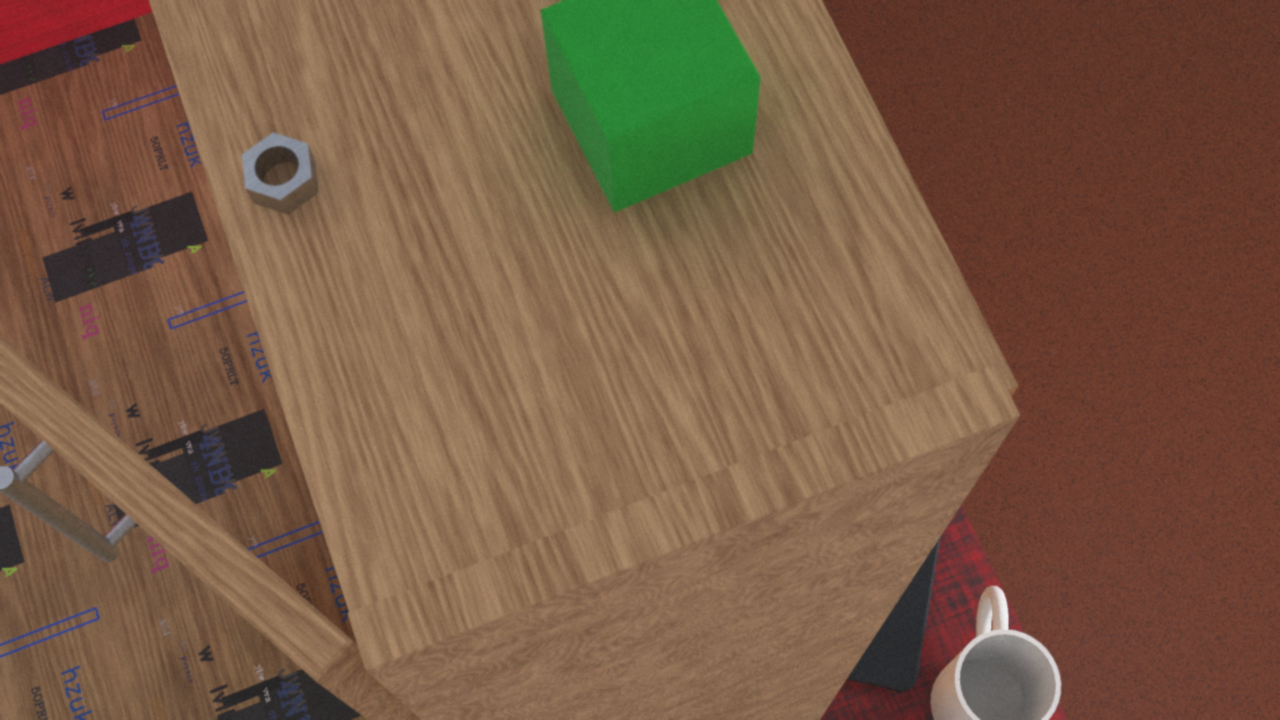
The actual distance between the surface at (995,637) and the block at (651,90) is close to 66.9 cm.
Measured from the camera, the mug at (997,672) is 106.9 cm away.
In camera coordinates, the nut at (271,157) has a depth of 45.6 cm.
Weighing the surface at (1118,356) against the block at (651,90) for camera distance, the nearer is the block at (651,90).
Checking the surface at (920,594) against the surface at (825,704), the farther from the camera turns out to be the surface at (920,594).
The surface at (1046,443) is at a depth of 203.4 cm.
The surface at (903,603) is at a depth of 108.3 cm.
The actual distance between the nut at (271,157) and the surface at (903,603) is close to 72.8 cm.
